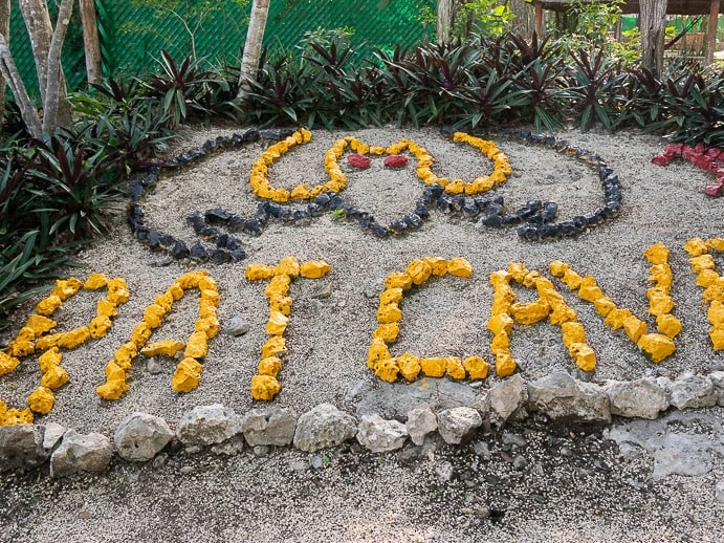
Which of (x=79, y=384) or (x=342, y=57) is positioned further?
(x=342, y=57)

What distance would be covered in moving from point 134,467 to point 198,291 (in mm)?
1273

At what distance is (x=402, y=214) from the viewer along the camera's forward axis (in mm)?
4417

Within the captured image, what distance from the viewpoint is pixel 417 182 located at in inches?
190

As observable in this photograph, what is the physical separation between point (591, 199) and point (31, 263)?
3390mm

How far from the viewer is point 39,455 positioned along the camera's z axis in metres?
2.66

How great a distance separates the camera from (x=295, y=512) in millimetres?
2397

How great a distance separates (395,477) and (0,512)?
1398mm

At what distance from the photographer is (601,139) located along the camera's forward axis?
5.52m

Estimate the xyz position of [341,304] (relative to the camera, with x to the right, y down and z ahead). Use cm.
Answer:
(-11, 17, 354)

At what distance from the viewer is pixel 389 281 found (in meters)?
3.57

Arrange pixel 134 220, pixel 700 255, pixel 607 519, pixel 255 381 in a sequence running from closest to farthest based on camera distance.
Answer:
pixel 607 519, pixel 255 381, pixel 700 255, pixel 134 220

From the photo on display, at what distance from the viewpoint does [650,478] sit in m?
2.39

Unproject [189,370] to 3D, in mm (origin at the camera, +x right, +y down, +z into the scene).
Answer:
(-740, 422, 3003)

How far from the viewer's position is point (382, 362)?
2.98 m

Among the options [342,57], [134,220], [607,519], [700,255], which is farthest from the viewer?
[342,57]

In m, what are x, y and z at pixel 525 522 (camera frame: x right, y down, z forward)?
(0.54, 0.83, 2.28)

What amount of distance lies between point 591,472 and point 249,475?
1238 mm

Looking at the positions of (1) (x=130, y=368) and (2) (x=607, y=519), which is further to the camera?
(1) (x=130, y=368)

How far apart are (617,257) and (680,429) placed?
1.37m

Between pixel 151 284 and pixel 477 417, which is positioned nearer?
pixel 477 417

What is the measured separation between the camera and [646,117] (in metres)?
5.72

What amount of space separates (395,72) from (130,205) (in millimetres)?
2650
